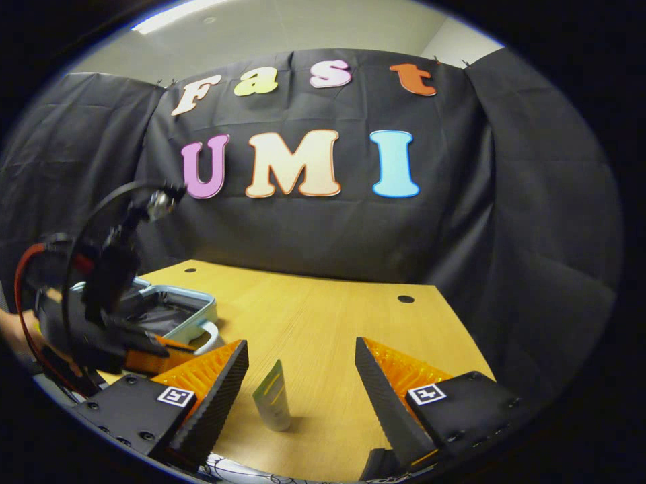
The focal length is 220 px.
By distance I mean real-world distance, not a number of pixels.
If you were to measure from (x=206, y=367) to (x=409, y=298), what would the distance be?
0.633m

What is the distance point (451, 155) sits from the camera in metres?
0.674

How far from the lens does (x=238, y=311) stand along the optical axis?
19.68 inches

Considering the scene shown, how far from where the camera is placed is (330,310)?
54.2cm

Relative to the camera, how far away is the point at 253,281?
70.1 cm

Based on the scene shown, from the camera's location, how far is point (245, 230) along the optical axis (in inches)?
31.57

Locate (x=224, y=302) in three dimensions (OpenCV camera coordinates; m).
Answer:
(-0.285, 0.199, 0.551)

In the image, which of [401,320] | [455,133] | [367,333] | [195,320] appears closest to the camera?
[195,320]

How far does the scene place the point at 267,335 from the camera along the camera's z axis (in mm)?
405

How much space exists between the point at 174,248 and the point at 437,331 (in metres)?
1.108

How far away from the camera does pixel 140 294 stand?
1.274 ft

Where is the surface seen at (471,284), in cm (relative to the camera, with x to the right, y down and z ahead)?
(64.5, 19.7, 74.2)

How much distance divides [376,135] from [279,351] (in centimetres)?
83.3

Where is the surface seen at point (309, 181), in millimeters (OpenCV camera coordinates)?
(-45, -253, 750)

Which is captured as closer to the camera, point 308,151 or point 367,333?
point 367,333

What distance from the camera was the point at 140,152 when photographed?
767 millimetres

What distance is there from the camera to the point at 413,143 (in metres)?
0.690

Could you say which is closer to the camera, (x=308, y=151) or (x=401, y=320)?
(x=401, y=320)

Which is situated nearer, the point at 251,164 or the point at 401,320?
the point at 401,320

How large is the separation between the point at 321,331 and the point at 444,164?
30.83 inches

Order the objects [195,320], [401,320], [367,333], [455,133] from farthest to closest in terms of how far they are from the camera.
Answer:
[455,133] > [401,320] > [367,333] > [195,320]

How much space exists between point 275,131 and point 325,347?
0.837 m

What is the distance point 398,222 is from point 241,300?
23.73 inches
